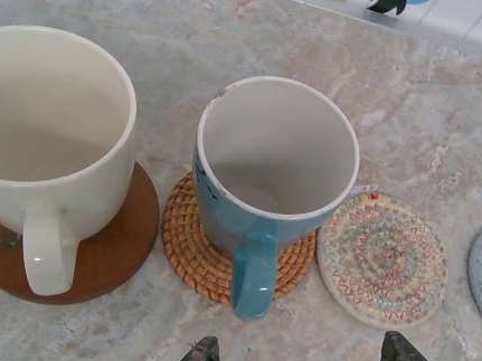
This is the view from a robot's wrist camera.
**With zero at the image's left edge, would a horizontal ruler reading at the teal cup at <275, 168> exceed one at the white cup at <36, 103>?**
Yes

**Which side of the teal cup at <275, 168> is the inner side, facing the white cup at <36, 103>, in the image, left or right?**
Left

